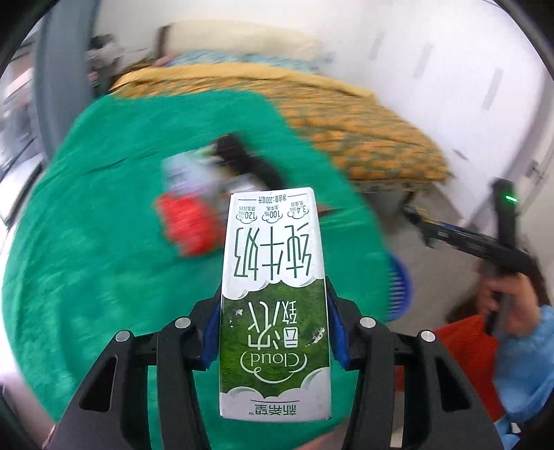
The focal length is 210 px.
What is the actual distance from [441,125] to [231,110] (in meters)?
1.951

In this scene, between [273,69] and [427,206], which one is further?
[427,206]

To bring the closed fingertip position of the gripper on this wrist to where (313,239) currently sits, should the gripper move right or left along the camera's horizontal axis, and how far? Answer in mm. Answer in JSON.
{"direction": "right", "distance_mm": 19}

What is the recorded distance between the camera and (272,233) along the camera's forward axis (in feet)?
0.351

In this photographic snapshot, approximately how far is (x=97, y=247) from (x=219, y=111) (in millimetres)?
498

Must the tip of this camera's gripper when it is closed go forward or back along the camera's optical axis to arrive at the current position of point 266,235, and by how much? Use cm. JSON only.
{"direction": "back", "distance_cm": 2.4}

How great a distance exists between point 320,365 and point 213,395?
13.2 centimetres

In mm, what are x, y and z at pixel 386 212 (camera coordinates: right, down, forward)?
(690, -125, 1192)

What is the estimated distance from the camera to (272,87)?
2.824 feet

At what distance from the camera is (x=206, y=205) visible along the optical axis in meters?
0.233

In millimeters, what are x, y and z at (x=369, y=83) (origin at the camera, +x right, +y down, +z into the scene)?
(1166, -1858, 1973)

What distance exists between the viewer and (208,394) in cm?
14.0

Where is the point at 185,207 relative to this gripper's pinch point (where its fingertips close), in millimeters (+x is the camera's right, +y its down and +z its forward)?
(-103, -63, 95)

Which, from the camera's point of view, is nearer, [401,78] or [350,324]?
[350,324]

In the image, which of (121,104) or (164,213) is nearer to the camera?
(164,213)

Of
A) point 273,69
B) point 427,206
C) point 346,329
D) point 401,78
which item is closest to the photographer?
point 346,329

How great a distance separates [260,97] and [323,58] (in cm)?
231.0

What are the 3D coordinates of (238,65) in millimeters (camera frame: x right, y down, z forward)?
(-249, -1100, 1059)

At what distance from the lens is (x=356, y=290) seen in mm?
245

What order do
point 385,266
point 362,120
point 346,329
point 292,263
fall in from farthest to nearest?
point 362,120 > point 385,266 > point 292,263 > point 346,329

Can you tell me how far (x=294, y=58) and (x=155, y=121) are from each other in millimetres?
2226

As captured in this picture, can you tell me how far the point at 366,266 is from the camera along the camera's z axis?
0.897ft

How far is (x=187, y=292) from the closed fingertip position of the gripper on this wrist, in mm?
118

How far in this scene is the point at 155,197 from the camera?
0.279 m

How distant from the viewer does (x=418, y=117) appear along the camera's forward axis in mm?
1544

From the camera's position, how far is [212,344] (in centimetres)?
7.4

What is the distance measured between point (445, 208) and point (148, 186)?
2.114m
